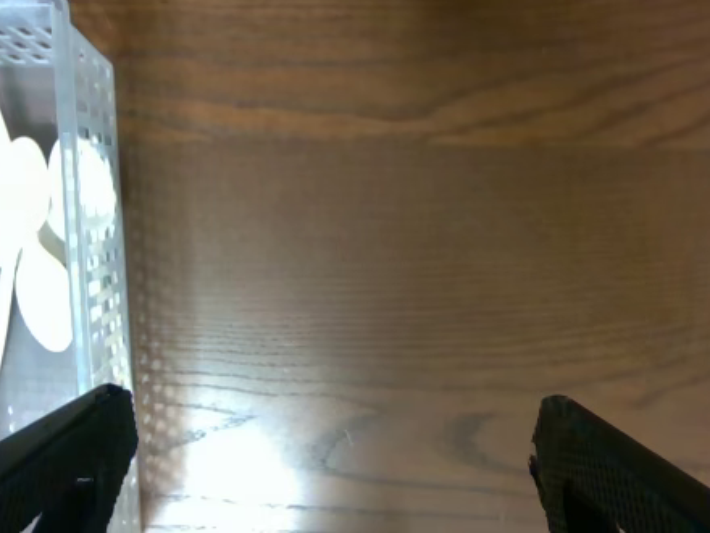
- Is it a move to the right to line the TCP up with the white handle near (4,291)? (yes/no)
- no
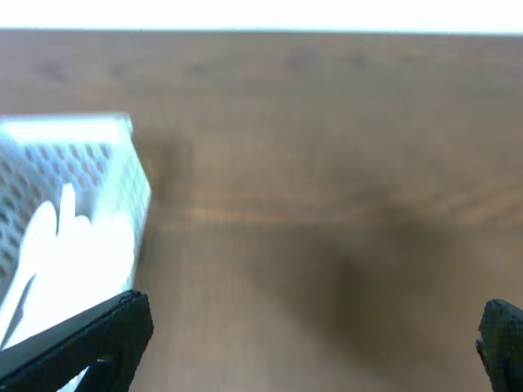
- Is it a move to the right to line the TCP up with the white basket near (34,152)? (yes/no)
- no
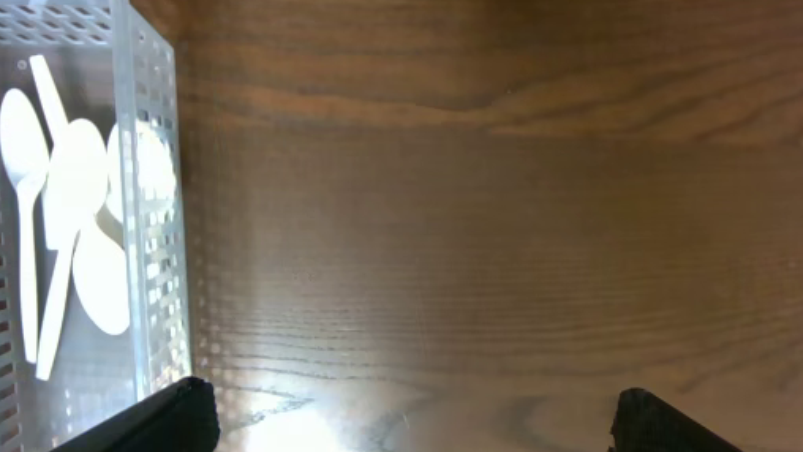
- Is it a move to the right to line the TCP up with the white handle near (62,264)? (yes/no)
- no
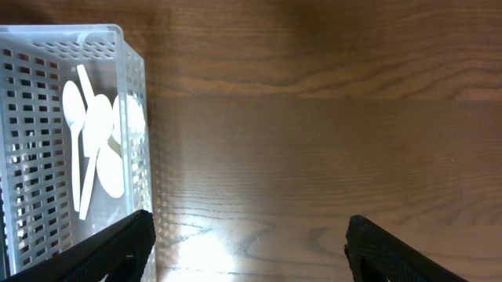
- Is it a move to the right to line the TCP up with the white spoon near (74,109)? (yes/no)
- no
